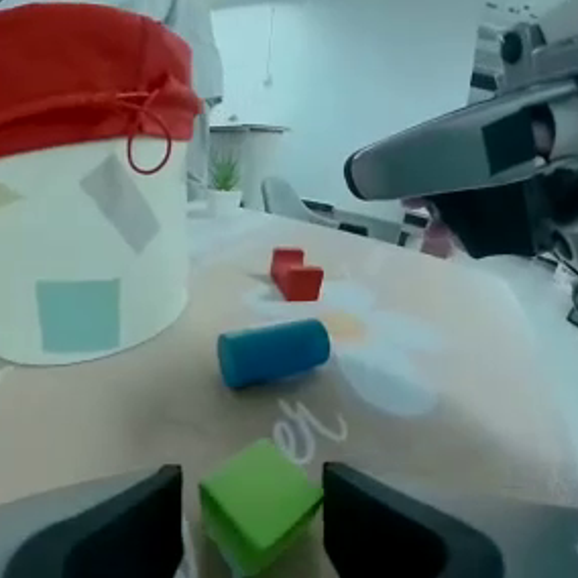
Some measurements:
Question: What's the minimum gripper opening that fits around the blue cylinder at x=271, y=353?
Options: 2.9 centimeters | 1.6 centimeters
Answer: 2.9 centimeters

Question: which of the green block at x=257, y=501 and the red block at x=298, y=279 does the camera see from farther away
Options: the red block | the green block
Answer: the red block

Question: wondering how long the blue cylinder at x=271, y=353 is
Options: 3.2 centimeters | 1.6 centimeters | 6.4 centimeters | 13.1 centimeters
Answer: 6.4 centimeters

